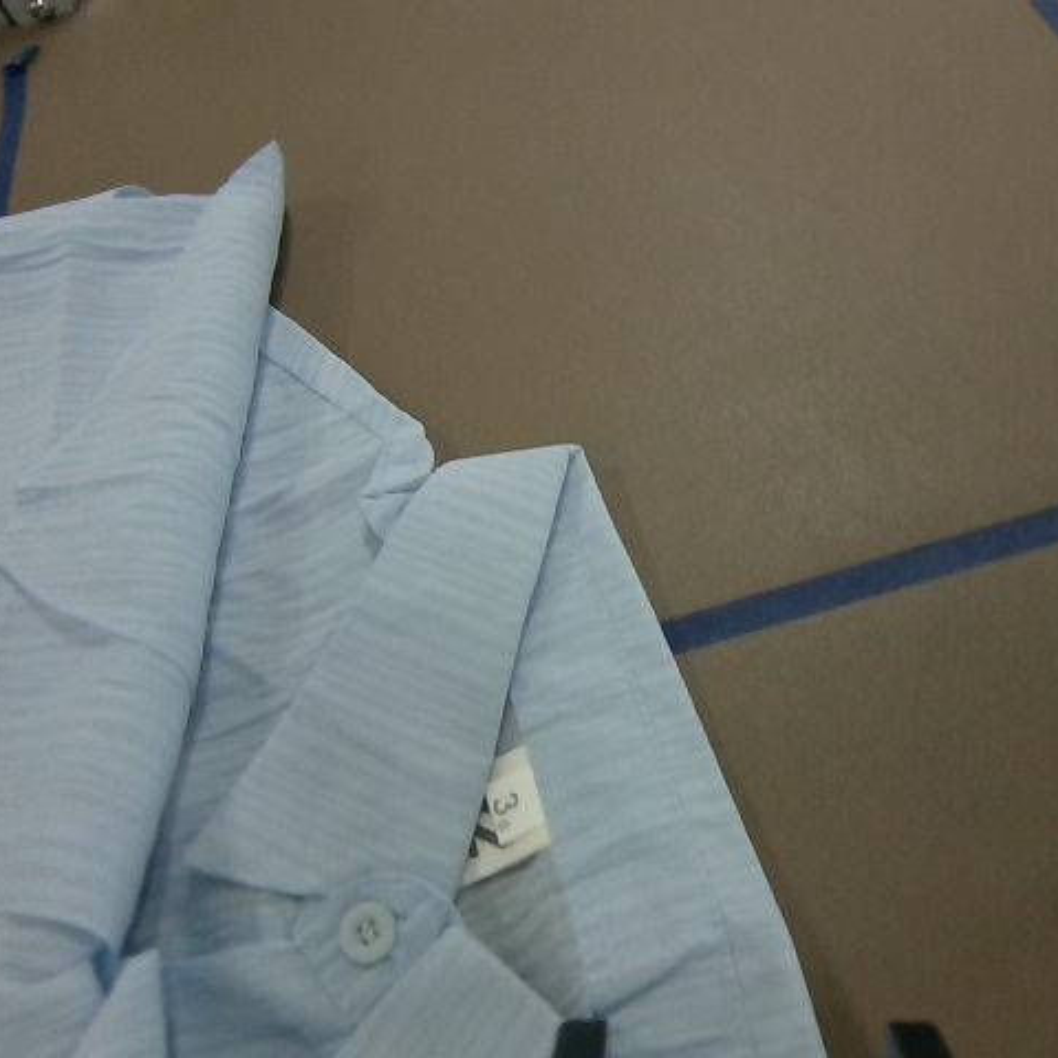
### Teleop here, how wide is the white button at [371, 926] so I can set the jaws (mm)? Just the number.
12

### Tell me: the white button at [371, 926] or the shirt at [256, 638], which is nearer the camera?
white button

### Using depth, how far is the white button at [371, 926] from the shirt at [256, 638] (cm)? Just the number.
8.8

